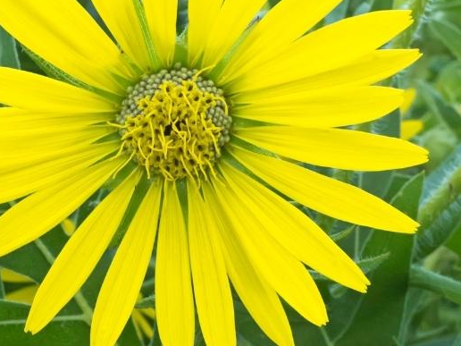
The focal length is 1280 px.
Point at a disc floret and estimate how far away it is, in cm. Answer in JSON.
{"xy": [174, 123], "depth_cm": 27.8}
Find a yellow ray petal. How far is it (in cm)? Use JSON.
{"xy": [343, 74], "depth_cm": 24.7}
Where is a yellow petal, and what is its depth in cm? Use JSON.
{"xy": [338, 147], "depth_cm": 24.8}
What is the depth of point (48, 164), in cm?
25.8
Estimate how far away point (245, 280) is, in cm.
25.5
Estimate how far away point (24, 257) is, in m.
0.276
